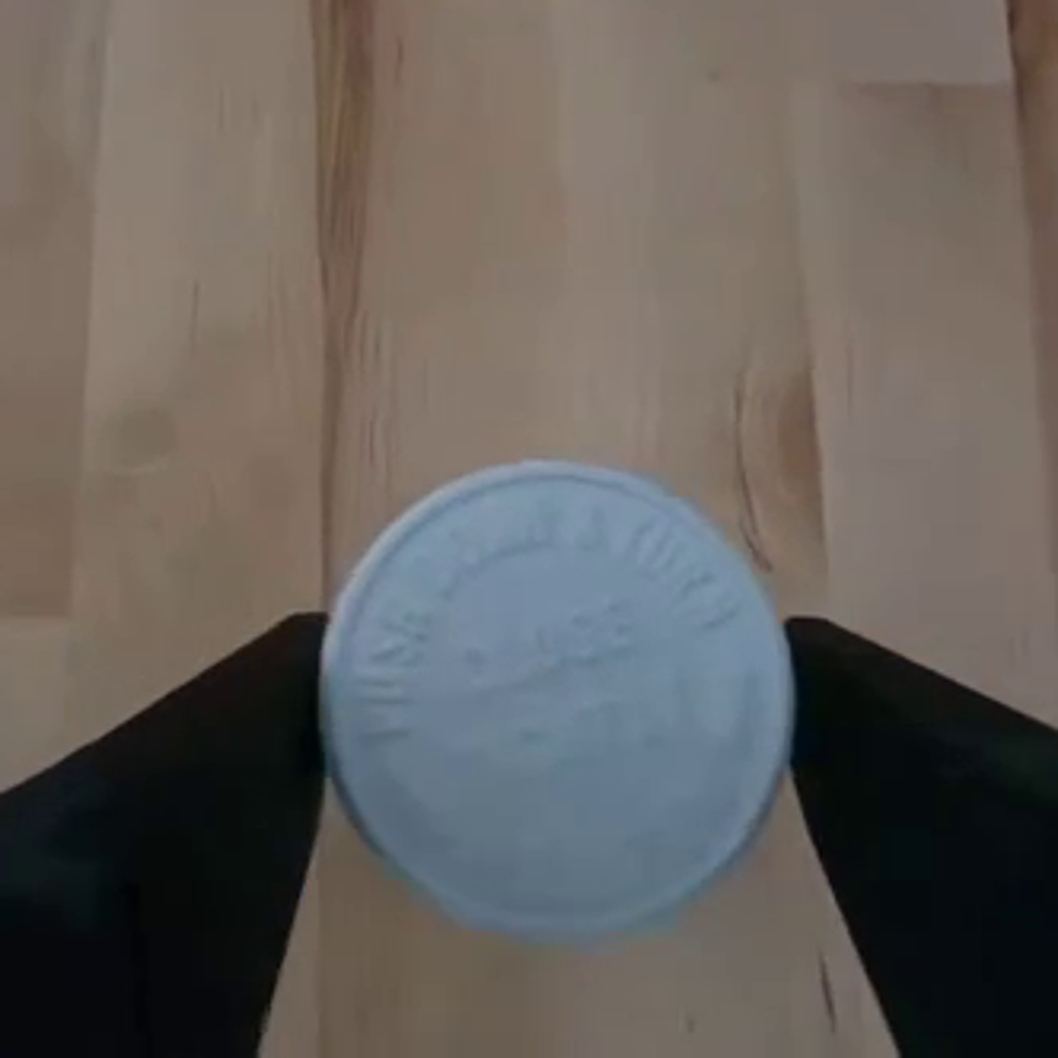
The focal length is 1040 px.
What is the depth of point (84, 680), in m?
0.186
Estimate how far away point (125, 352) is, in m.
0.199
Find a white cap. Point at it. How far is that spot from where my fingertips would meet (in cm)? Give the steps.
Where the fingertips would meet: at (574, 675), depth ≈ 11.0 cm
White cap: at (552, 648), depth ≈ 9.7 cm
Forward = object depth - fingertip depth = 9.7 - 11.0 = -1.3 cm
Right of the fingertips ≈ -0.3 cm
Down from the fingertips ≈ -0.5 cm
Straight-line distance = √(forward² + right² + down²) = √((-1.3)² + (-0.3)² + (-0.5)²) = 1.4 cm
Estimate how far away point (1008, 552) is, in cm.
18.9
